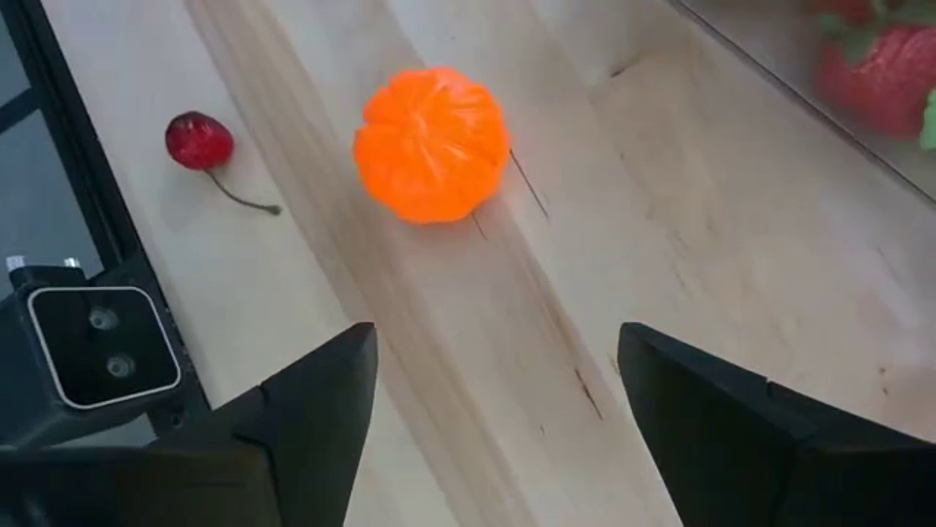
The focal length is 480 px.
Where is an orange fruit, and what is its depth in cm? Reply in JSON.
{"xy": [432, 145], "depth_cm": 14.5}
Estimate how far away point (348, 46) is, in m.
0.193
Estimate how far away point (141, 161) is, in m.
0.205
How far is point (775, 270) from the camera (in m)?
0.158
